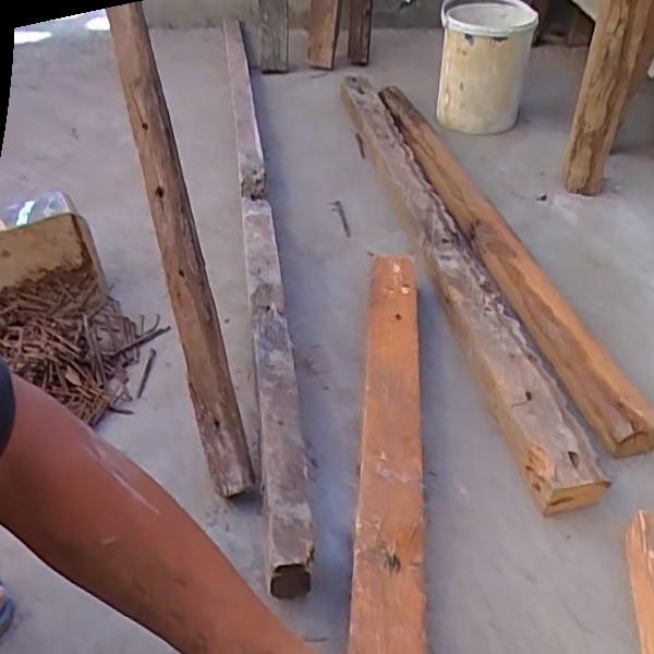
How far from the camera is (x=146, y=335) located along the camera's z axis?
2.657 ft

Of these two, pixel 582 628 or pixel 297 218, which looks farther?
pixel 297 218

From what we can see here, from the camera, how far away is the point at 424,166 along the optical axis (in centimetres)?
116.9

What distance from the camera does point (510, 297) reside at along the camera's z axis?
826mm

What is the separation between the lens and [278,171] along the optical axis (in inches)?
49.40

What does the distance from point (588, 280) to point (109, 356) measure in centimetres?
67.4

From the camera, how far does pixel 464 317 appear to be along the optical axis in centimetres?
76.5

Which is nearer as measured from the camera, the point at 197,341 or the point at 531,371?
the point at 197,341

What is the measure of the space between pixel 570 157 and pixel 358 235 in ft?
1.434

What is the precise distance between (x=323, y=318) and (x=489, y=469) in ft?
0.991

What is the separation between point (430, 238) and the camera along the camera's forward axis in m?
0.917

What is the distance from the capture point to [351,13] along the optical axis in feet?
5.274

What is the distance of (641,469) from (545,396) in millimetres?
120

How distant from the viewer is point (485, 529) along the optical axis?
0.581 meters

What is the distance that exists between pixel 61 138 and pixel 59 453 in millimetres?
1187

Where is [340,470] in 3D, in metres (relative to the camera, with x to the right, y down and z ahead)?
(0.014, 0.150, 0.642)

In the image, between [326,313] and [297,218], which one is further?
[297,218]

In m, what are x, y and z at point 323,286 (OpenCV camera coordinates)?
(-0.006, -0.059, 0.886)

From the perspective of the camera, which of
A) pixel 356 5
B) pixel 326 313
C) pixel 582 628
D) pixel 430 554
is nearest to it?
pixel 582 628

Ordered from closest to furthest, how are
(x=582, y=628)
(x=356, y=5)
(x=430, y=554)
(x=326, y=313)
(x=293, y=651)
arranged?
1. (x=293, y=651)
2. (x=582, y=628)
3. (x=430, y=554)
4. (x=326, y=313)
5. (x=356, y=5)

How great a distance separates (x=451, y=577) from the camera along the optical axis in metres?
0.550

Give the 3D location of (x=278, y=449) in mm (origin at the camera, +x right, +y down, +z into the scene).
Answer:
(-46, 116, 581)

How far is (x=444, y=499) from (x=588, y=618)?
0.517 feet
